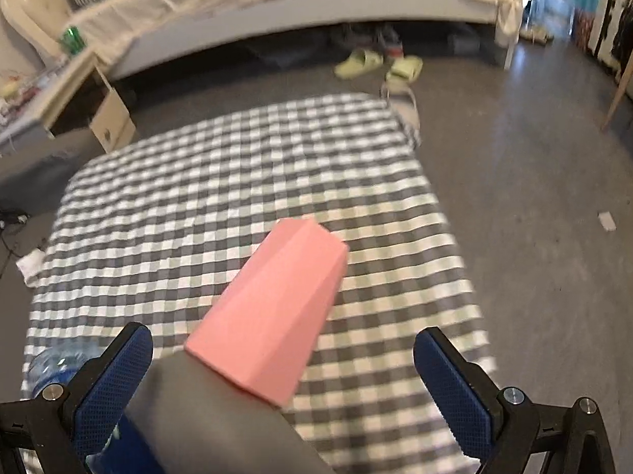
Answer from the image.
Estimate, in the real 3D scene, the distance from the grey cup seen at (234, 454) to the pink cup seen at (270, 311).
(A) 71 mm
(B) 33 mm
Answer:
(A) 71 mm
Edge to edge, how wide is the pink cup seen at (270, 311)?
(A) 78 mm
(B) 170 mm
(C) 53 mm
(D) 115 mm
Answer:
(C) 53 mm
